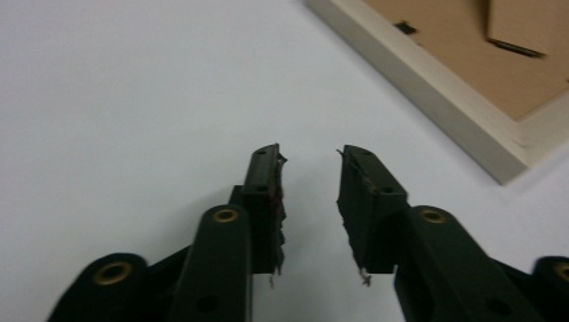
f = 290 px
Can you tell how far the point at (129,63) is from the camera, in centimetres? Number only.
18.8
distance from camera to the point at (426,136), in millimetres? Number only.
176
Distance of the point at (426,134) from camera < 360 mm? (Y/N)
Y
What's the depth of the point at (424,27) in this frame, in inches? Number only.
9.2
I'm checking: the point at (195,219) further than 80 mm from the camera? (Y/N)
Y
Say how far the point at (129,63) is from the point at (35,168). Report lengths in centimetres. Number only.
8.4
